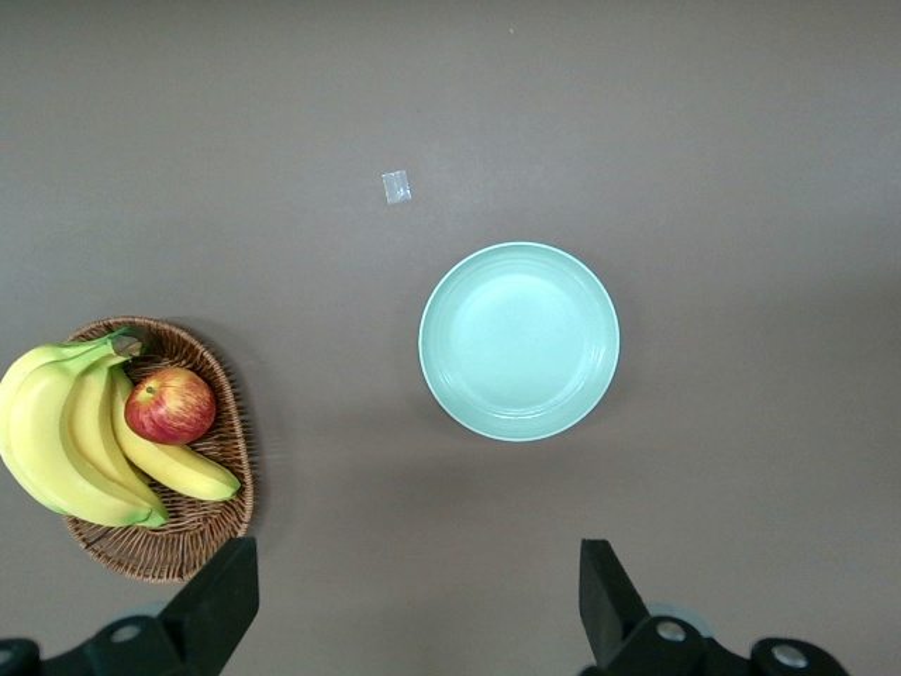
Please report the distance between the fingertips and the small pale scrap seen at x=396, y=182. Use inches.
roughly 17.5 inches

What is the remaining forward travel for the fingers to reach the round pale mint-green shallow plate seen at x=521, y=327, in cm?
roughly 39.8 centimetres

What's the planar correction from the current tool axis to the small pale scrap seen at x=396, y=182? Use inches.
left by 1.9 inches, then up by 7.5 inches

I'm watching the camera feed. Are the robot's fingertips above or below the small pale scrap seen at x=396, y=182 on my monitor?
below

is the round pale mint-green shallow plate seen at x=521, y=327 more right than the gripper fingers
yes

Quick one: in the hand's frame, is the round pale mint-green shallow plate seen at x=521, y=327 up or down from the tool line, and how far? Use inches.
up by 1.8 inches

